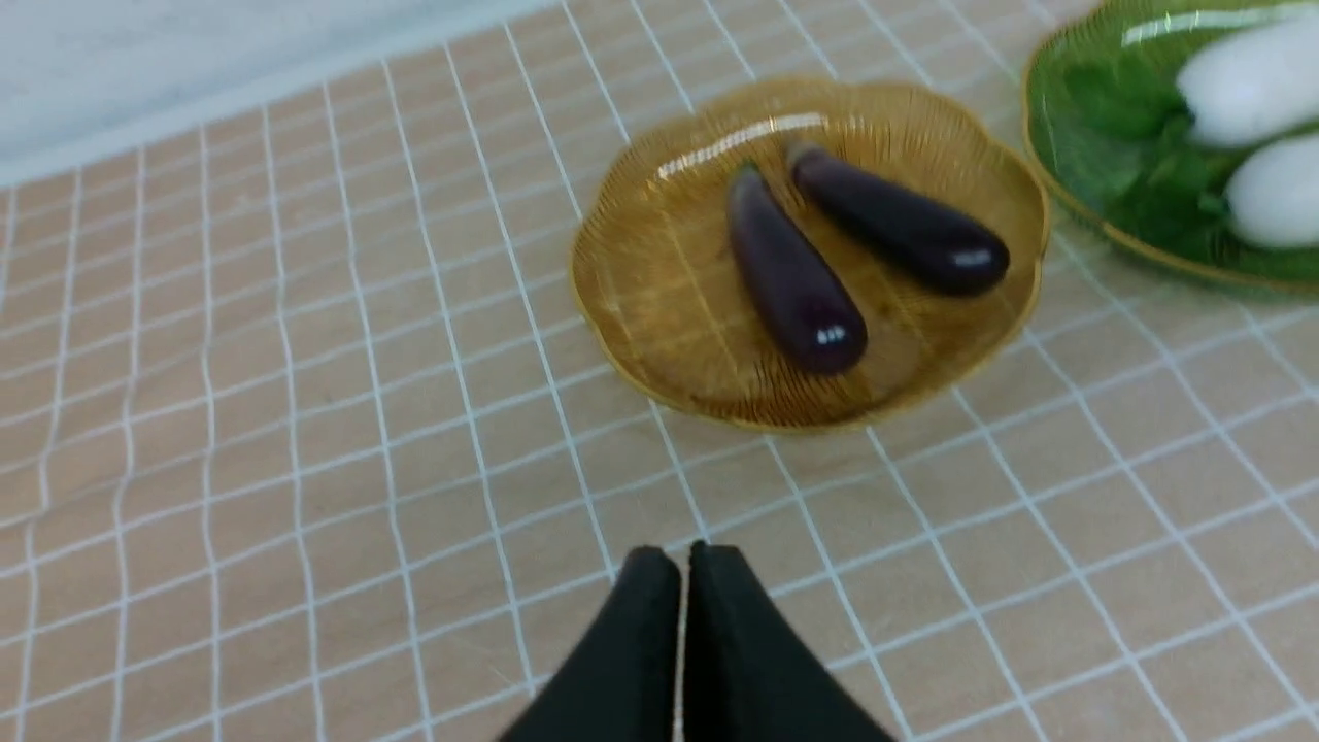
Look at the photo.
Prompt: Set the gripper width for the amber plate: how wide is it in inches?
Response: 9.6

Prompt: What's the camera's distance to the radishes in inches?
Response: 18.8

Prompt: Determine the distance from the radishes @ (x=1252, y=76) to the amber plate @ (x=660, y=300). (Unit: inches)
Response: 12.8

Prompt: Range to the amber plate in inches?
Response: 20.7

